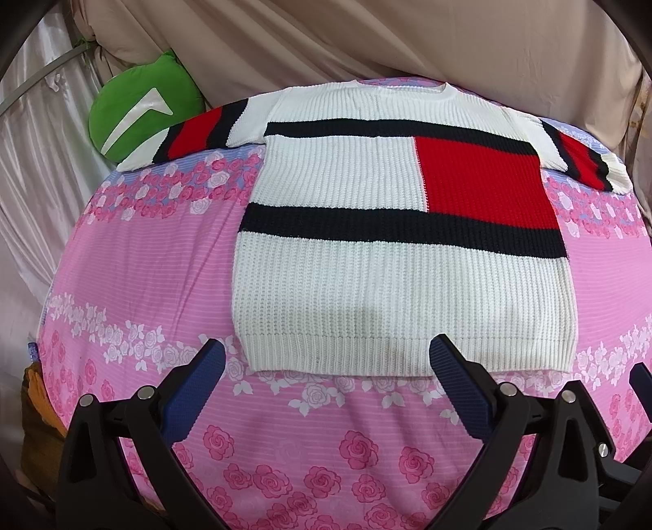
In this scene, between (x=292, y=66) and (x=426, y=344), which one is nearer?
(x=426, y=344)

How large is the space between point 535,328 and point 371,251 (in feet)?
0.706

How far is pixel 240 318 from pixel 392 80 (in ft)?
1.912

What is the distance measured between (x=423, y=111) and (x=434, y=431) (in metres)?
0.489

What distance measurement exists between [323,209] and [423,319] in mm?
170

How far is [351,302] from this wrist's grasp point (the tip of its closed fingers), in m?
0.114

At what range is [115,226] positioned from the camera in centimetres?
36.3

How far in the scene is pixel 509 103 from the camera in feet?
1.347

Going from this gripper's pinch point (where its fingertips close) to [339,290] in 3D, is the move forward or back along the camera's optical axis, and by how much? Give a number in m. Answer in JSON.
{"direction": "forward", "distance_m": 0.118}

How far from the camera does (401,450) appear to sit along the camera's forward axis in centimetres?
17.7

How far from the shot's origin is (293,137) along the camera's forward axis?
0.368 m

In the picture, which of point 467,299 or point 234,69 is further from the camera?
point 234,69

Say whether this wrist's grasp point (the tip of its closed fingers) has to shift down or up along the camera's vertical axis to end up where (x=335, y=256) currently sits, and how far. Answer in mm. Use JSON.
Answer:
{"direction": "up", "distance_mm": 44}

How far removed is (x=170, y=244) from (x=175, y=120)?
1.463 feet

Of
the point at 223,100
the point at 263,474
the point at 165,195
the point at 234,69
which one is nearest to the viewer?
the point at 263,474

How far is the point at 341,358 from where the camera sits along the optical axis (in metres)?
0.220

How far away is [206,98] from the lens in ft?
1.735

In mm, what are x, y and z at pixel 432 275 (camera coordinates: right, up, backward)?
(112, -11, -244)

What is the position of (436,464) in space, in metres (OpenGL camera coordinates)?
(0.106, -0.191, -0.163)

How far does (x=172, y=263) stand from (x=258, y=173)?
0.184 m

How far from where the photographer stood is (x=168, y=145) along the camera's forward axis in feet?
1.389

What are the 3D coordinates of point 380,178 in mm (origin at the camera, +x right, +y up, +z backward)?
(74, 114, -311)

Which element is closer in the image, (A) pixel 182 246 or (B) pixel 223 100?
(A) pixel 182 246

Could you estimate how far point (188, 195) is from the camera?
0.359 m

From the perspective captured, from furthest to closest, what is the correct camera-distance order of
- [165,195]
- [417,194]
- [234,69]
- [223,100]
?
[223,100] → [234,69] → [165,195] → [417,194]

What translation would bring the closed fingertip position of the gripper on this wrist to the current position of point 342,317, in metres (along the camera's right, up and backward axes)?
(0.018, -0.016, -0.106)

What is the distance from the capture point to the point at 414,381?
0.206 metres
